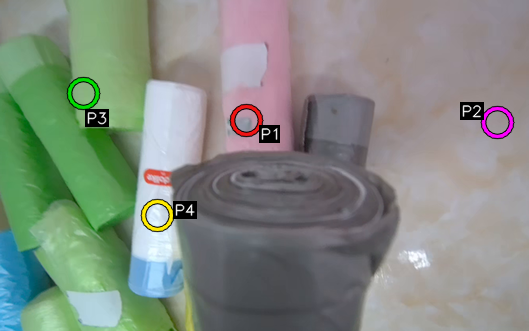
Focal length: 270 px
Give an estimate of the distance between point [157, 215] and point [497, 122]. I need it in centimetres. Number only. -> 24.8
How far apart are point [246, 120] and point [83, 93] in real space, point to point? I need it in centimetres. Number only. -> 11.7
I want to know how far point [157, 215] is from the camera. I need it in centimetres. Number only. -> 18.9
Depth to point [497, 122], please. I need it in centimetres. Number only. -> 18.5
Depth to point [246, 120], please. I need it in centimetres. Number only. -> 16.6
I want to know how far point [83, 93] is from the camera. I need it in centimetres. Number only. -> 18.7
